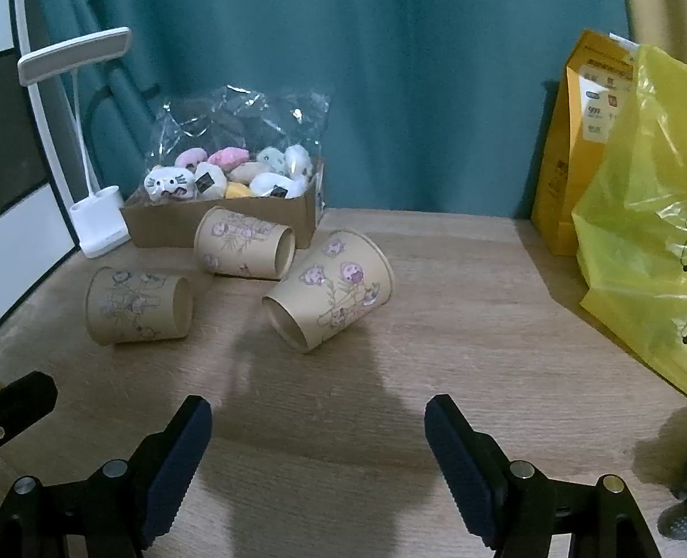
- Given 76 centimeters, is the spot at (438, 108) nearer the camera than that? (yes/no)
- Yes.
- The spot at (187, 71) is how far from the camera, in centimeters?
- Approximately 37.2 centimeters.
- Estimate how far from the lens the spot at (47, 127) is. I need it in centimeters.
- Approximately 34.0 centimeters.
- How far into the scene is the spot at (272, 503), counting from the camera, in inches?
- Approximately 6.3 inches.
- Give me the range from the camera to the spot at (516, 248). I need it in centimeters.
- Approximately 36.1 centimeters.
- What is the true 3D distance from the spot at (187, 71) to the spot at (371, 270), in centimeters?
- Approximately 37.8 centimeters.
